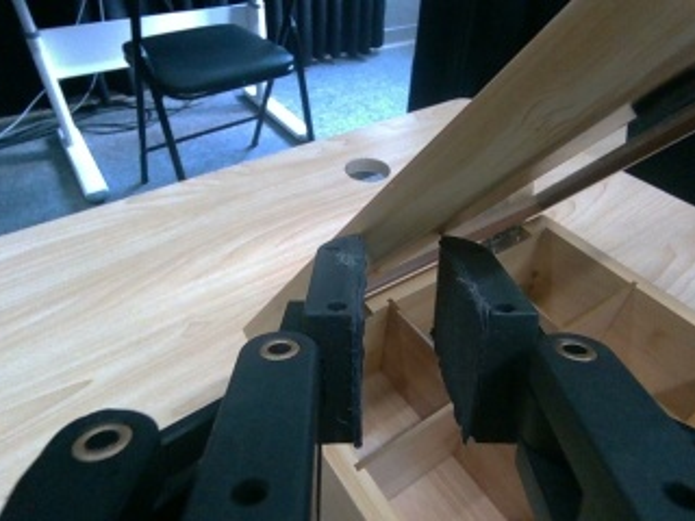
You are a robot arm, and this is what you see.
How far off is the lid @ x=550, y=120 from whoever took this picture?
7.3 centimeters
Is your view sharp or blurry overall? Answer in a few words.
Fairly sharp, slightly soft
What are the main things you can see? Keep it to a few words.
Wooden box, table, folding chair, gripper fingers
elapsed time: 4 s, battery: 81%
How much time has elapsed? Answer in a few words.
4 s
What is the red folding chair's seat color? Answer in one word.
Black
